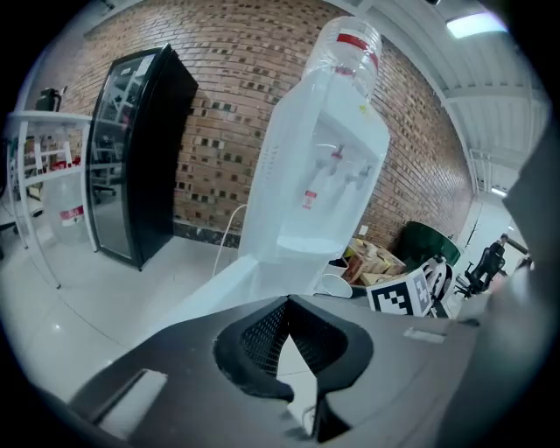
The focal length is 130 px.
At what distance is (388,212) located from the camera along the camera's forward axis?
104.0 centimetres

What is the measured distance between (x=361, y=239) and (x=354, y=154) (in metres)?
1.054

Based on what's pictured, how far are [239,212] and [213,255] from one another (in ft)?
1.071

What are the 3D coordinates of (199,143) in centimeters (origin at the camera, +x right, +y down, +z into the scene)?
(-48.1, -47.3, 62.1)

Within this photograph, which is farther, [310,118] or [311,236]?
[311,236]

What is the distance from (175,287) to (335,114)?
0.833m

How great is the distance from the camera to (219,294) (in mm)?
195

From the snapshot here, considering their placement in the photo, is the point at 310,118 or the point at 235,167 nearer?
the point at 310,118

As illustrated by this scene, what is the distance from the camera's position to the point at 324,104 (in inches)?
7.16

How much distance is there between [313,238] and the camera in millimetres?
346

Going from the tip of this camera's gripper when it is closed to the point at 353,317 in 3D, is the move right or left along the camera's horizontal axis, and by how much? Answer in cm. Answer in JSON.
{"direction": "right", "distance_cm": 3.5}

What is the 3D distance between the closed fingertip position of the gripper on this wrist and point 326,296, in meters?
0.146

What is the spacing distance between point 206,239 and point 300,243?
774mm

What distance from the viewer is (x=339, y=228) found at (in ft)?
1.196

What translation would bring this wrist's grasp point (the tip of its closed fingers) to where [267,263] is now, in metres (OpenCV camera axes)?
(-0.043, 0.042, 0.200)

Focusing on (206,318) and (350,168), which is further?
(350,168)

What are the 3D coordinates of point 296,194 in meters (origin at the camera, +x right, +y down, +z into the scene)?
(0.030, -0.063, 0.274)

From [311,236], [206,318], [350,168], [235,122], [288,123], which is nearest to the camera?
[206,318]

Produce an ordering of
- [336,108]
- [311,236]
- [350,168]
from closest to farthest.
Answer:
[336,108], [350,168], [311,236]

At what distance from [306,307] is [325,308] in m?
0.014

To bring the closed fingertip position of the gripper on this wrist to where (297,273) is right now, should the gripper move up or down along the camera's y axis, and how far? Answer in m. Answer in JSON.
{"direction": "down", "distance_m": 0.121}

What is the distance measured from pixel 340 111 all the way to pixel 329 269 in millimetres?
699

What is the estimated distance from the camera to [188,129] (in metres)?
0.575

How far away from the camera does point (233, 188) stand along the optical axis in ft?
2.503

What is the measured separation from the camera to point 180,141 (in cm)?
57.6

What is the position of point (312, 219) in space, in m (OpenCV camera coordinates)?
(0.076, -0.013, 0.321)

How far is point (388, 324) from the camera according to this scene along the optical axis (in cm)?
4.7
